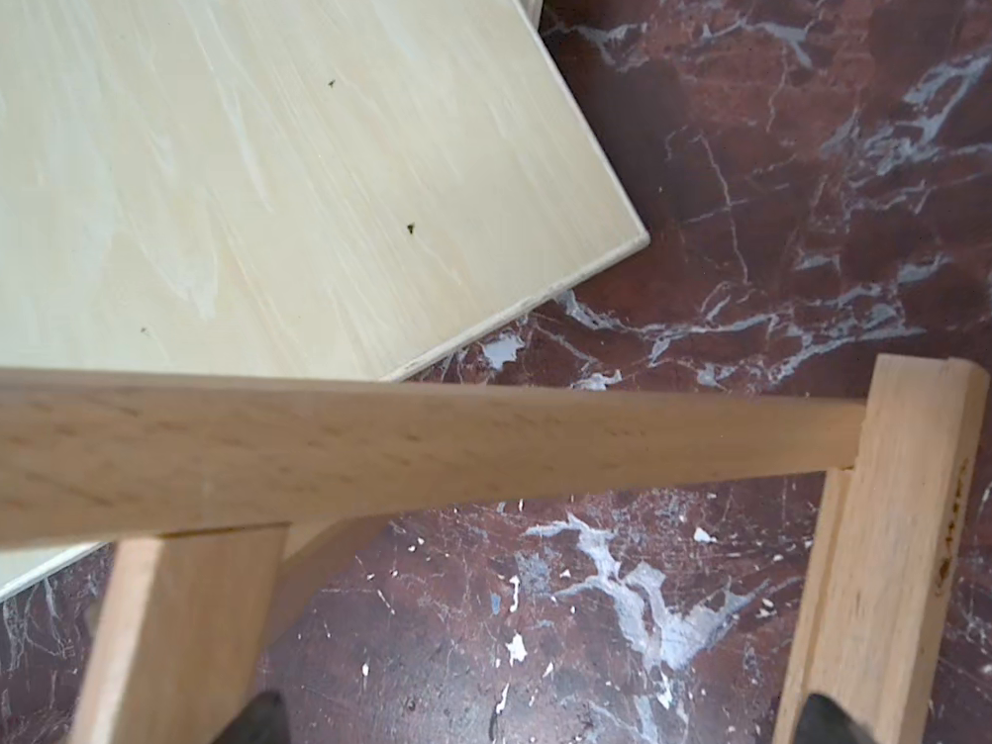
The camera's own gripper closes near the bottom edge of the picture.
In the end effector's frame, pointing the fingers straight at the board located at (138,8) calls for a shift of 0.17 meters to the left and 0.08 meters up.
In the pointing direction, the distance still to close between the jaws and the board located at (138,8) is 0.25 meters.
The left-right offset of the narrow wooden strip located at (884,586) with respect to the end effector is 0.10 meters to the right.
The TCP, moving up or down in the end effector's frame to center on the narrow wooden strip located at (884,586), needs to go 0.06 meters down.
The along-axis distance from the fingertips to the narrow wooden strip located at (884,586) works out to 0.08 meters.
